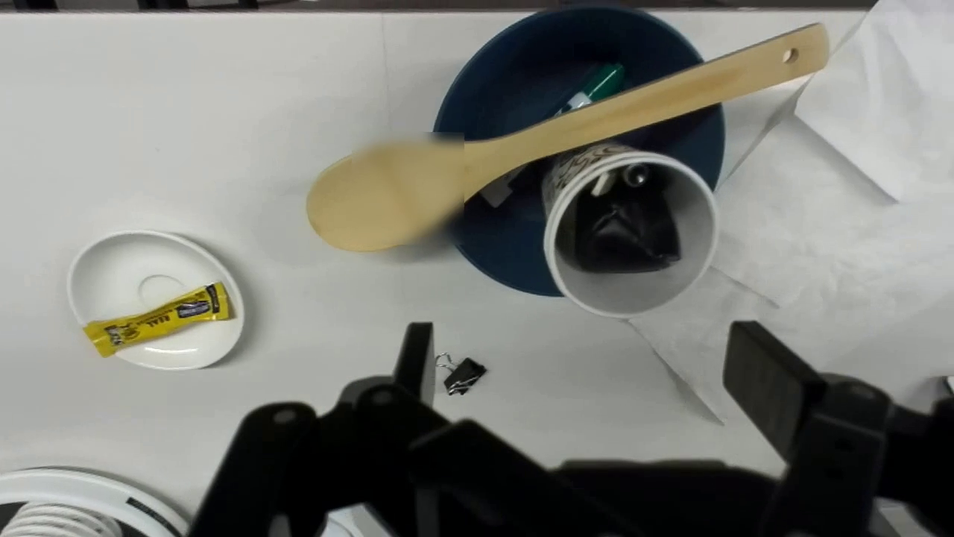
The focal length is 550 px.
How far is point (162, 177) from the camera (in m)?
0.377
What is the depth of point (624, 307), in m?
0.303
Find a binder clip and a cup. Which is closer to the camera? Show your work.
Binder clip: pixel (468, 370), depth ~ 46.6 cm
Cup: pixel (614, 295), depth ~ 31.0 cm
Compare the depths: 31.0 < 46.6
Closer to the camera: cup
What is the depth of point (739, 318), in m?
0.462
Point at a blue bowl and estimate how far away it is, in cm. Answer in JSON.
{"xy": [525, 73], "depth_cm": 36.1}
